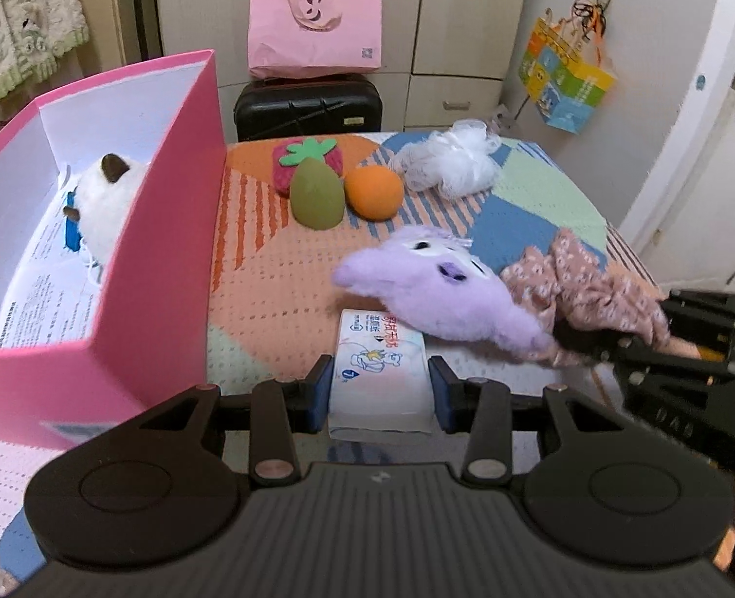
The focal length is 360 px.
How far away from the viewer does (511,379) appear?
7.85 inches

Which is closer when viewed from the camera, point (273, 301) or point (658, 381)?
point (658, 381)

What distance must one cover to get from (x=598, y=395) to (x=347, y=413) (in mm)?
168

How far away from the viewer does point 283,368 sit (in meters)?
0.20

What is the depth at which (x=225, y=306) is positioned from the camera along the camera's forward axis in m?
0.22

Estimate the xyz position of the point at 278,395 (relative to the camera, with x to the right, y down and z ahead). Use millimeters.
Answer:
(-24, 27, 96)

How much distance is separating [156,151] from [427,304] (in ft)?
0.47

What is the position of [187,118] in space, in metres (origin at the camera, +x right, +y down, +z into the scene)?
(-0.106, -0.103, 0.174)

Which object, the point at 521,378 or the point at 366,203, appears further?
the point at 366,203

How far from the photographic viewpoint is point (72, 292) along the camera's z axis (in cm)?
20.5

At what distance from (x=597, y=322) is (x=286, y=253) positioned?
199 millimetres

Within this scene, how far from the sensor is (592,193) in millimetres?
770

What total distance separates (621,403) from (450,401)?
0.16m

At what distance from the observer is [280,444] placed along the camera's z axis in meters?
0.07

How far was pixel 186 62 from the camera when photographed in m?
0.23

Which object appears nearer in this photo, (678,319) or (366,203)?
(678,319)

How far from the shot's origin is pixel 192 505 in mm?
48

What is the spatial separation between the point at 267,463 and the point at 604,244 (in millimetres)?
338

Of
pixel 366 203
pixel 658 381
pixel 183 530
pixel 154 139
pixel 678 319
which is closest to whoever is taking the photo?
pixel 183 530

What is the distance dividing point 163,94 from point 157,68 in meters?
0.03

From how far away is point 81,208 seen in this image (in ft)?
0.54

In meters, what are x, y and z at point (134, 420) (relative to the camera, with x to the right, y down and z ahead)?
(-0.057, 0.030, 0.072)

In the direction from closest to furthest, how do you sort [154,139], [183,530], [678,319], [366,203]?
[183,530]
[678,319]
[366,203]
[154,139]
